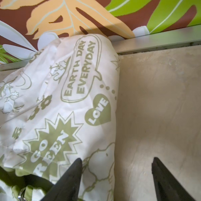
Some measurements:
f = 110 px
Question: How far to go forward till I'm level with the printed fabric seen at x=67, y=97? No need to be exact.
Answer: Projected onto the approach axis, the distance from the fingertips to the printed fabric seen at x=67, y=97 comes to 4 cm.

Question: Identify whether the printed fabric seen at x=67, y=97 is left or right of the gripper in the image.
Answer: For alignment with the printed fabric seen at x=67, y=97, the direction of travel is left.

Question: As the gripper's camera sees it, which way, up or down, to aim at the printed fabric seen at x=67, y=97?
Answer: In image space, the end effector points at the printed fabric seen at x=67, y=97 after moving up.

